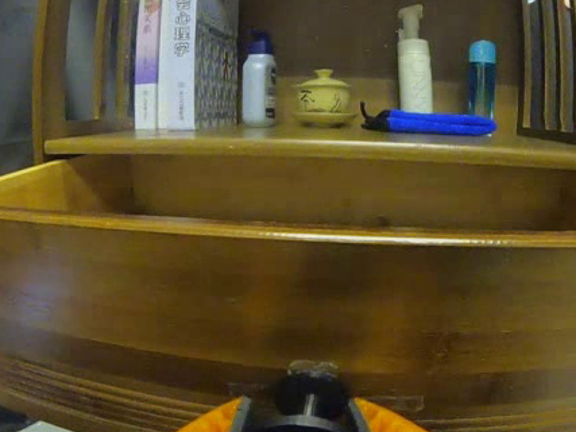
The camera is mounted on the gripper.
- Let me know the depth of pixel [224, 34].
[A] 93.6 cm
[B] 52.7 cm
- B
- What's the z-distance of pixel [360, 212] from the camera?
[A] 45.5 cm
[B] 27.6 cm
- A
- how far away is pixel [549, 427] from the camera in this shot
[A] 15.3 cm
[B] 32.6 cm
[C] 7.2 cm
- A
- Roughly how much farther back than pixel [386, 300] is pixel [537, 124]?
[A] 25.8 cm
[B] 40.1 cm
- B
